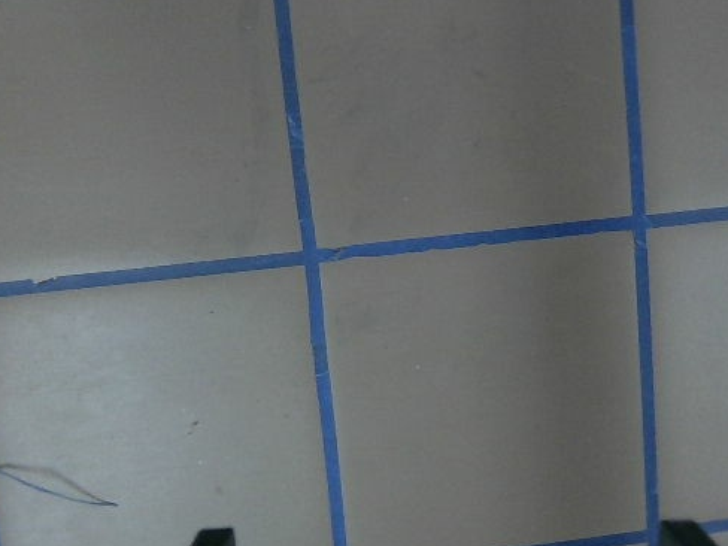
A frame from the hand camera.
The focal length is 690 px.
Q: depth of the spot at pixel (x=42, y=419)
Round it. Say it as you would aloud.
A: forty-nine centimetres
Q: How far off is the spot at pixel (x=382, y=215) from whoever took this picture? Round it. Say it as you would aloud.
A: forty-nine centimetres
Q: I'd like the distance from the camera to the spot at pixel (x=309, y=181). Round it. Say it as you would aloud.
A: forty-eight centimetres
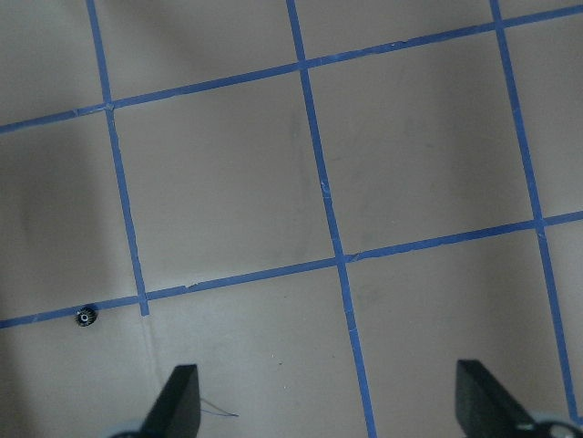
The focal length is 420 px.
Q: depth of the spot at pixel (x=15, y=278)
Round it. Say it as you would aloud.
A: fifty-two centimetres
Q: How far off is the spot at pixel (x=404, y=185) from whoever took this picture? Round it. Say it as you would aloud.
A: fifty centimetres
Q: I'd like the distance from the camera to the spot at pixel (x=187, y=391). Round it. Say it as you would aloud.
A: thirteen centimetres
